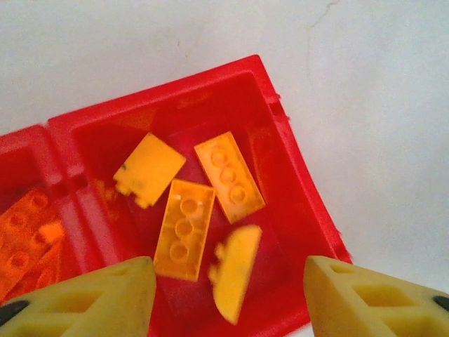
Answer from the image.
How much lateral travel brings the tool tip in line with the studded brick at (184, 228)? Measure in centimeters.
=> 3.0 to the left
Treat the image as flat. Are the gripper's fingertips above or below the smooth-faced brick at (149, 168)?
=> below
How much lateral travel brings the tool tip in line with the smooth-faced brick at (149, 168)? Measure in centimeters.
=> 5.2 to the left
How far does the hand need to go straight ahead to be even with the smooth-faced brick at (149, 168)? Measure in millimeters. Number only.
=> 95
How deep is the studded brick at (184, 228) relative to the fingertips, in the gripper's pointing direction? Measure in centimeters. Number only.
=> 8.5
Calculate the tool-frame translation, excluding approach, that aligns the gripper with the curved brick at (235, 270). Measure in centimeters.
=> 0.5 to the right; 6.9 down
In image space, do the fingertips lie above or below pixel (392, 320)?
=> above
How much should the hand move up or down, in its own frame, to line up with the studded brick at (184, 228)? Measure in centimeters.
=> 4.9 down
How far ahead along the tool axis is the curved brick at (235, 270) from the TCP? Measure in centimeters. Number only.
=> 6.7
